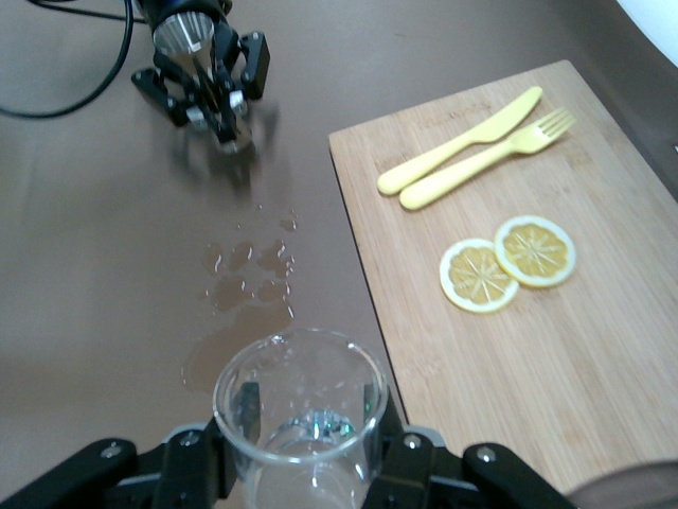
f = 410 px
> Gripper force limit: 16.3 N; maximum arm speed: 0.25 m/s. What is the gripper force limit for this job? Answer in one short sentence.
The gripper force limit is 16.3 N.
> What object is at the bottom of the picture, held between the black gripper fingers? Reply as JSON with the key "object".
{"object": "clear glass"}
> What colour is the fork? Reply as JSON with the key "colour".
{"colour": "pale yellow"}
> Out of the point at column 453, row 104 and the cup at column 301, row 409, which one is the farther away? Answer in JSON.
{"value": "point at column 453, row 104"}
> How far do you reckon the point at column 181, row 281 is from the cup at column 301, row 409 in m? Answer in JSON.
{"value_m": 0.232}
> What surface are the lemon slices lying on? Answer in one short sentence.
They are lying on a light wooden cutting board.
